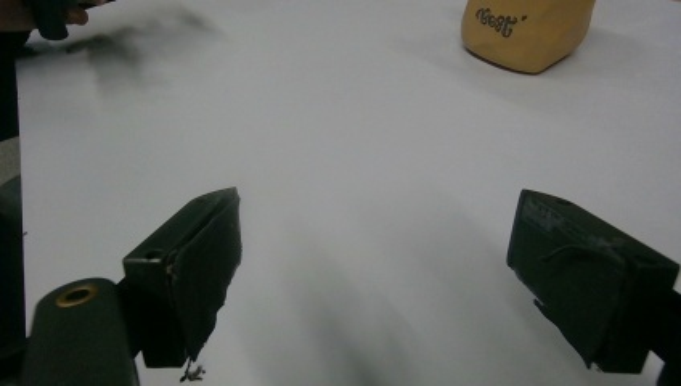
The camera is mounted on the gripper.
From the viewpoint of this photo, the spot at (399, 357) is 13.4 cm away.
The range from the camera to the spot at (530, 261) is 8.5 cm.
The distance of the spot at (193, 137) from the cup @ (524, 32) is about 23.4 cm.
The distance separating the spot at (220, 317) and the spot at (399, 357) is roughly 7.8 cm.
The z-distance from the camera to the cup @ (524, 32) is 22.7 cm.
The spot at (469, 31) lies at roughly 26.3 cm from the camera.
